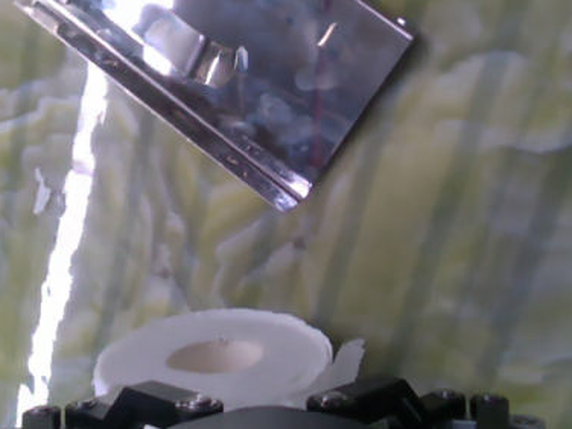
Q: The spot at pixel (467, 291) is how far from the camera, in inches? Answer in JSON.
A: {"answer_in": 12.4}
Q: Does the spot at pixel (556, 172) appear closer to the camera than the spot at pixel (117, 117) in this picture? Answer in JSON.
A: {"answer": true}
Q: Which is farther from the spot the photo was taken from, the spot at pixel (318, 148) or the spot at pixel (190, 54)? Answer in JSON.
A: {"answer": "spot at pixel (318, 148)"}
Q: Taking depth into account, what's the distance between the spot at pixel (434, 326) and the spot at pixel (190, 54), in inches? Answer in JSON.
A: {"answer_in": 6.7}
